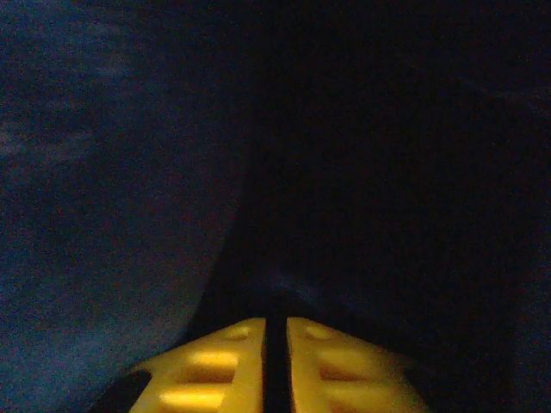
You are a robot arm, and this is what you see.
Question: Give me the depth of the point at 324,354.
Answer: 7.0 cm

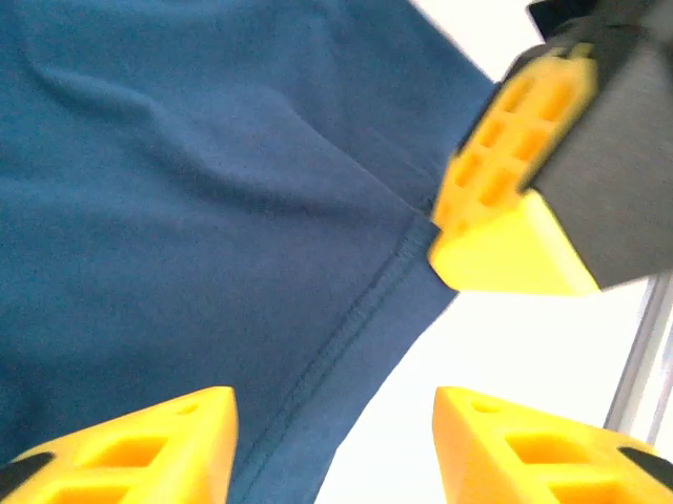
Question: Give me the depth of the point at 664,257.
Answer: 9.7 cm

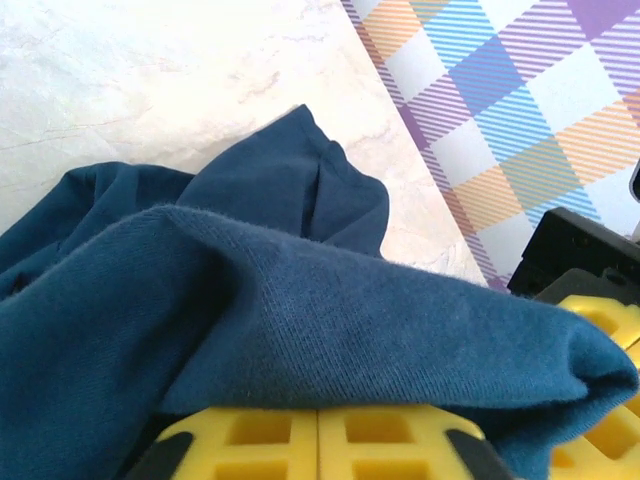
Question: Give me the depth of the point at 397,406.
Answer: 7.1 cm

